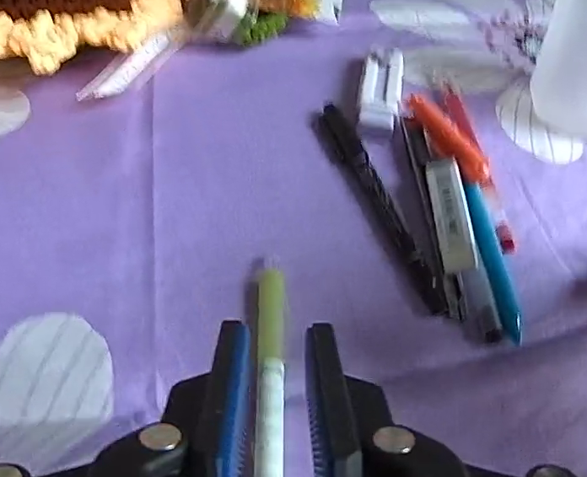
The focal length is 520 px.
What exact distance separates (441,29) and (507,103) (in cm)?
8.9

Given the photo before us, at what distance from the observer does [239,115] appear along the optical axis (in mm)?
292

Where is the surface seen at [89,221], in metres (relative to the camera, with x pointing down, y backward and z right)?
(-0.008, -0.244, -0.101)

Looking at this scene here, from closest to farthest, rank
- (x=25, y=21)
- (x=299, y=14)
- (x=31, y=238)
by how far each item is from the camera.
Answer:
(x=31, y=238)
(x=25, y=21)
(x=299, y=14)

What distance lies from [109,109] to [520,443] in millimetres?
283

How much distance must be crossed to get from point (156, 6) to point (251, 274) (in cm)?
20.5

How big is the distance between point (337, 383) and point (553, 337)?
0.164m

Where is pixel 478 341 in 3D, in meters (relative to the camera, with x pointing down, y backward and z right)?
(0.045, -0.211, 0.080)

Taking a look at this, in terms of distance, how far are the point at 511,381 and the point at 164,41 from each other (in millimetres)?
274

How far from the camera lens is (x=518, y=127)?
0.296 m

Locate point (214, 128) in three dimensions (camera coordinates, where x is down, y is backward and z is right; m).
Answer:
(-0.062, -0.285, -0.044)

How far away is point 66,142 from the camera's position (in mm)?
278

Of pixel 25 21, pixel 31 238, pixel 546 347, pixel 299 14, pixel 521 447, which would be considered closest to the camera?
pixel 521 447

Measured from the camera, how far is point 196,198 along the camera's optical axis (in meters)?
0.255

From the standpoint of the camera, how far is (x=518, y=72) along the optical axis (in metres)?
0.333

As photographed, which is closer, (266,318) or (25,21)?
(266,318)

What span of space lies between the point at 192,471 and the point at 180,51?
31.1cm

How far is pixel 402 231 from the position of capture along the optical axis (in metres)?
0.236

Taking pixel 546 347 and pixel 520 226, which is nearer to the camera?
pixel 546 347

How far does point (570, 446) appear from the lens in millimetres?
181

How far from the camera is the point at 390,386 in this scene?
199mm

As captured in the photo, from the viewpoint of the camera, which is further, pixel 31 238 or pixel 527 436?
pixel 31 238

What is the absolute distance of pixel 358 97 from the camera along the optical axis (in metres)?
0.293
